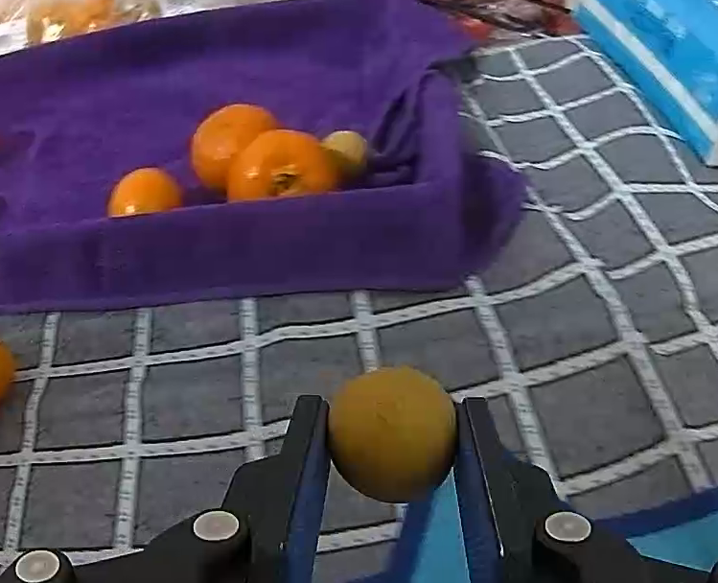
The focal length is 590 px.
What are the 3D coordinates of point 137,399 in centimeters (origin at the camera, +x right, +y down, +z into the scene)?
(-7.7, 3.8, 19.3)

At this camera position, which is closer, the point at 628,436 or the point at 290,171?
the point at 628,436

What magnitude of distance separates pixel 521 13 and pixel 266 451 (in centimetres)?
32.3

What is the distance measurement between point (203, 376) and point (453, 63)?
0.738 ft

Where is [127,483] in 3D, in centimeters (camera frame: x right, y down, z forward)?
(-7.3, 6.1, 17.1)

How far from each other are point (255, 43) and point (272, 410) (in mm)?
253

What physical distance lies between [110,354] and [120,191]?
0.219ft

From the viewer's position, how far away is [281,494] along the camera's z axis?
0.287 ft

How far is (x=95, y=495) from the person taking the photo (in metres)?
0.17

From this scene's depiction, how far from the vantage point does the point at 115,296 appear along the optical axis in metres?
0.22

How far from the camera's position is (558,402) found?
0.18 m

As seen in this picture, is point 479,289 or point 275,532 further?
point 479,289

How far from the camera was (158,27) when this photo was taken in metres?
0.34

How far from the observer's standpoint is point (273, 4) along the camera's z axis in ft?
1.11

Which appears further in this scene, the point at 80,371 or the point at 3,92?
the point at 3,92

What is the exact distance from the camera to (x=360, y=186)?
24.9 cm

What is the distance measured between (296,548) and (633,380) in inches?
5.33

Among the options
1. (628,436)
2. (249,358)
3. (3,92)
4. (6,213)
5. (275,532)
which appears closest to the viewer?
(275,532)

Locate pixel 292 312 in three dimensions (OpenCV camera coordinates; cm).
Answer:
(-2.4, 0.8, 21.4)

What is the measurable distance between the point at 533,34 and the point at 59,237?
0.979 ft

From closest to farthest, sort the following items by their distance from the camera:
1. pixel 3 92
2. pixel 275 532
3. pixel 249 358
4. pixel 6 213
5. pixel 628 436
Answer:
pixel 275 532 → pixel 628 436 → pixel 249 358 → pixel 6 213 → pixel 3 92

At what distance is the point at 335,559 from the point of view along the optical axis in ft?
0.49

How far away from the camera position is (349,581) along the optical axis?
145mm
